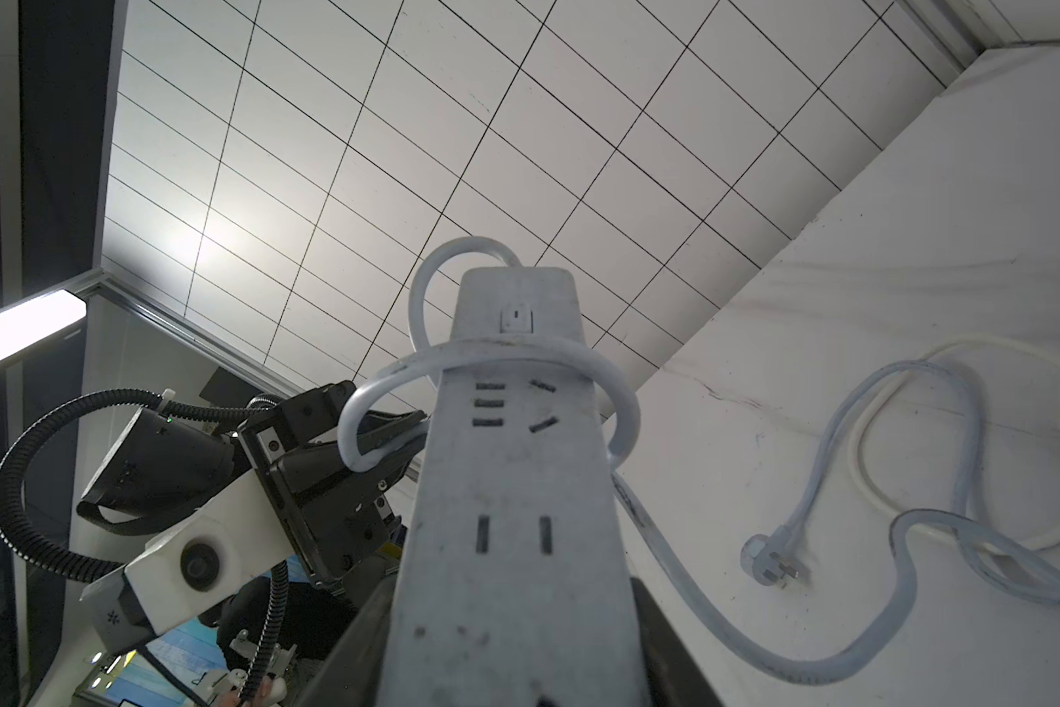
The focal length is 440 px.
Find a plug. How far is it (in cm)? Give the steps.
Pixel: (770, 564)
Endpoints: (743, 568), (788, 552)
Size in the image = sqrt((788 - 743)^2 + (568 - 552)^2) = 48 px
Actual size ≈ 4.1 cm
Distance = focal length * actual size / size in the image = 440 * 4.1 / 48 = 37.6 cm
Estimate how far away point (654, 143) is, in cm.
61.5
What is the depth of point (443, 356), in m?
0.135
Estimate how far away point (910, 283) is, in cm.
41.6
